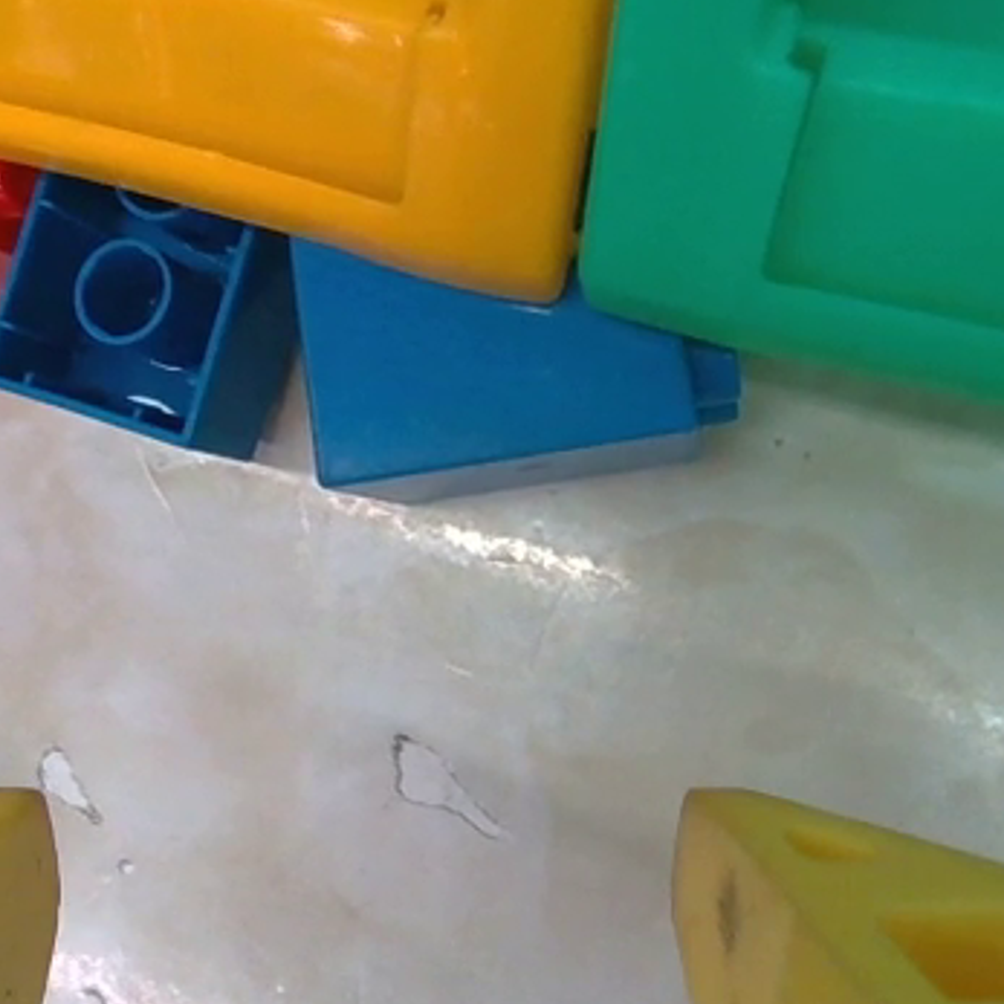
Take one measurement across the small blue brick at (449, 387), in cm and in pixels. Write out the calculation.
Physical size ≈ 4.0 cm
Endpoints: (304, 365), (699, 425)
Size in pixels = sqrt((699 - 304)^2 + (425 - 365)^2) = 400 px
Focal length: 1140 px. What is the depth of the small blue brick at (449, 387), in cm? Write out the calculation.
Depth = focal length * physical size / size in pixels = 1140 * 4.0 / 400 = 11.4 cm
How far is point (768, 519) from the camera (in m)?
0.134
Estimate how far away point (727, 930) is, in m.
0.082
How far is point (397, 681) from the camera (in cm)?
14.5
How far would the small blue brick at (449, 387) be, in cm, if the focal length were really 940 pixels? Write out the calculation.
Depth = focal length * physical size / size in pixels = 940 * 4.0 / 400 = 9.4 cm
